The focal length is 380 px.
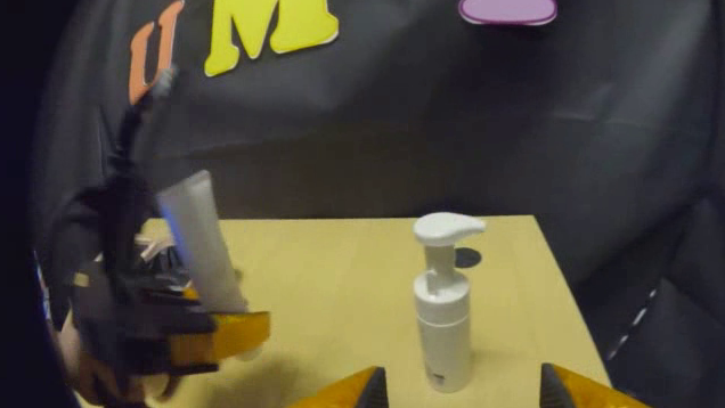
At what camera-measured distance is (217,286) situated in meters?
0.233

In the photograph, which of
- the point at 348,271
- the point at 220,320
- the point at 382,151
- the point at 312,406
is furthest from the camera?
the point at 382,151

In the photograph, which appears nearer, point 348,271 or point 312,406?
point 312,406

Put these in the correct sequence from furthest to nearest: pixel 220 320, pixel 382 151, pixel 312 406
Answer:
1. pixel 382 151
2. pixel 220 320
3. pixel 312 406

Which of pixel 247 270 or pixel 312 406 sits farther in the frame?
pixel 247 270

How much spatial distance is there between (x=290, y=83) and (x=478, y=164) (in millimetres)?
376

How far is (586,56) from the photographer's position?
1.519 feet

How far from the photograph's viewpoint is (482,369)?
0.293 meters

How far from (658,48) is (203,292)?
74.8 cm

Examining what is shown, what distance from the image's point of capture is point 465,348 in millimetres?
256

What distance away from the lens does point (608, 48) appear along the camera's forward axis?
44.9 centimetres

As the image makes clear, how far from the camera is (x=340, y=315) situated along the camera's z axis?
0.430m

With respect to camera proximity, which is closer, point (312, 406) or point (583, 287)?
point (312, 406)

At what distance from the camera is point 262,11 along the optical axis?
0.597m

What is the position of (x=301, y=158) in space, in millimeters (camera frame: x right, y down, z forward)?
(-118, -95, 679)

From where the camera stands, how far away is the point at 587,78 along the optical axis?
477mm

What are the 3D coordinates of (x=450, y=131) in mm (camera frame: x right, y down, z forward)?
(140, -135, 569)

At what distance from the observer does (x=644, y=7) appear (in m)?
0.404

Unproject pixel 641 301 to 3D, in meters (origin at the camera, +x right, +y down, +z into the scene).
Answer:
(0.625, 0.264, 0.627)

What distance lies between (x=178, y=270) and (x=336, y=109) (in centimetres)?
43.0

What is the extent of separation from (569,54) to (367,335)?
55.3 cm

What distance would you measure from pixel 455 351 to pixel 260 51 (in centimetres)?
65.3

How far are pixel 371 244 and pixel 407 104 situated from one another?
0.263 metres
